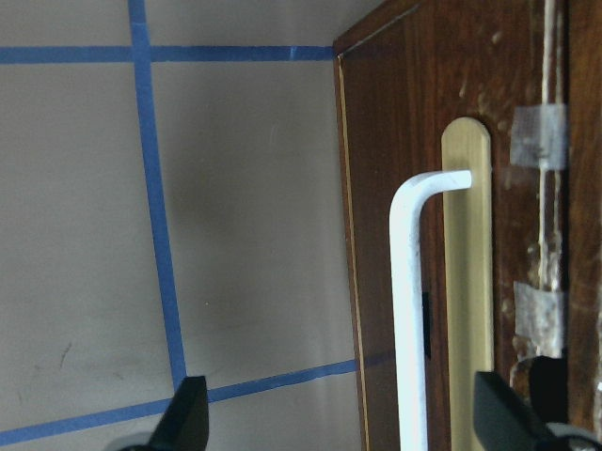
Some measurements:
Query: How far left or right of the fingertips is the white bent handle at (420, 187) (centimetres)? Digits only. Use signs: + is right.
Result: 3.3
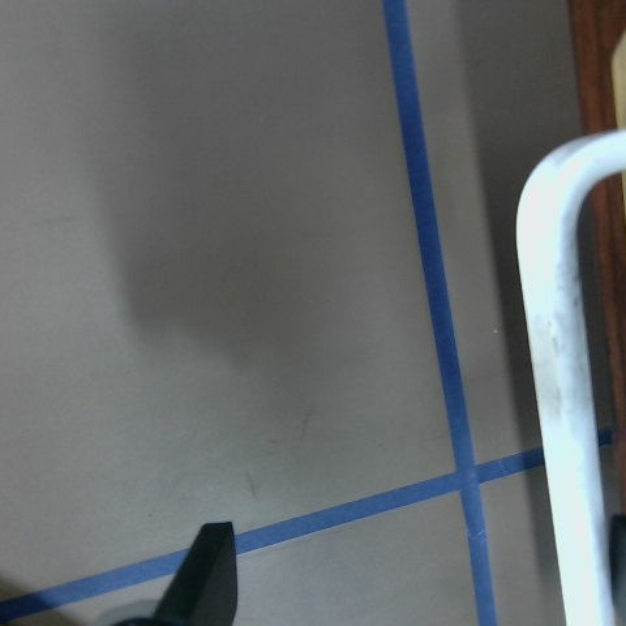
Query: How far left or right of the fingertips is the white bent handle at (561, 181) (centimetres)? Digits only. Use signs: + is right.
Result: 3.0
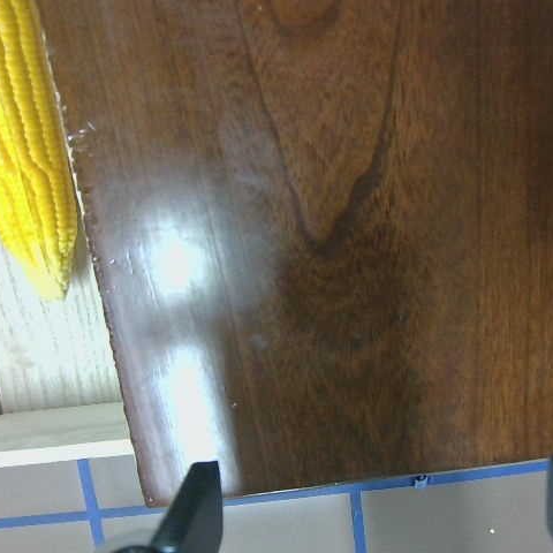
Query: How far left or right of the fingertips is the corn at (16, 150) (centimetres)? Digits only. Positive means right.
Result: -17.3
